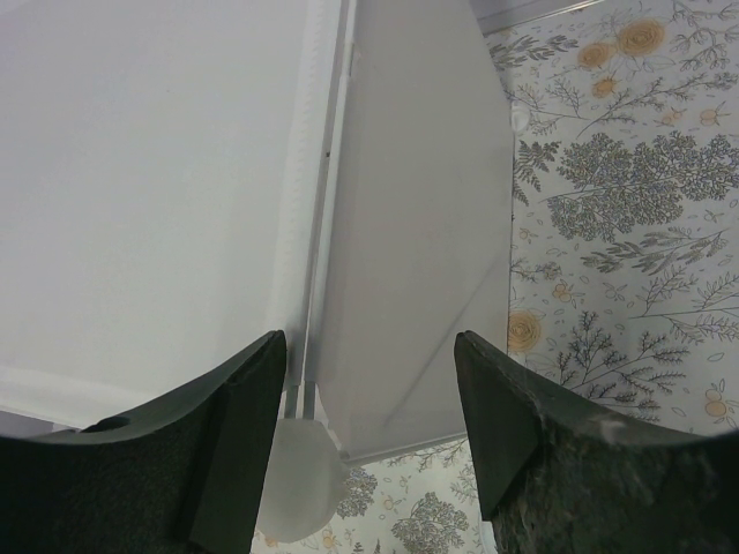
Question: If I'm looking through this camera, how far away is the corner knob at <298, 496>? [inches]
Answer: roughly 6.0 inches

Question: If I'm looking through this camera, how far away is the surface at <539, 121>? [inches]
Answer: roughly 17.9 inches

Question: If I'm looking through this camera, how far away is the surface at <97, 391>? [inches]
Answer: roughly 7.6 inches

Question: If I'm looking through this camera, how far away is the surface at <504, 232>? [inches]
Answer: roughly 16.3 inches

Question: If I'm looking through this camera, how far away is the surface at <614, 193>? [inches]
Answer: roughly 16.0 inches

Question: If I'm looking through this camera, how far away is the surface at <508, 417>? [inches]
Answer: roughly 3.6 inches

